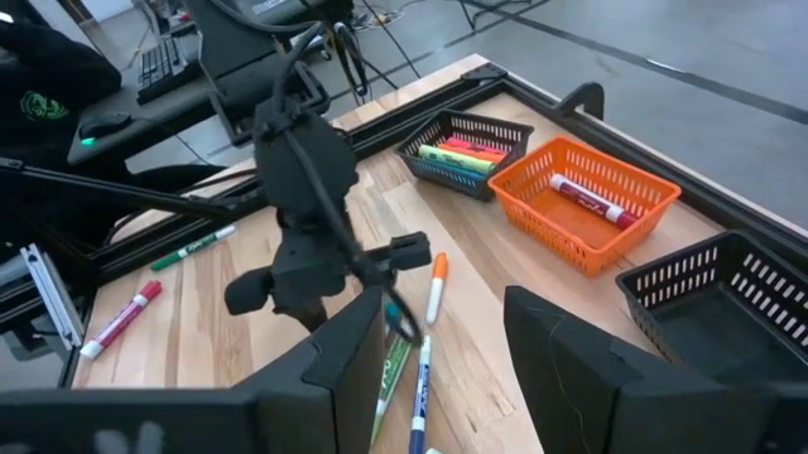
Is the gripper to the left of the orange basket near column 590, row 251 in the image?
Yep
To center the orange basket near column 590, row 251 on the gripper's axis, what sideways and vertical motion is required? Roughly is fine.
Right: 0.15 m / down: 0.09 m
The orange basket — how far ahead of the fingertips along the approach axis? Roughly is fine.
Approx. 0.23 m
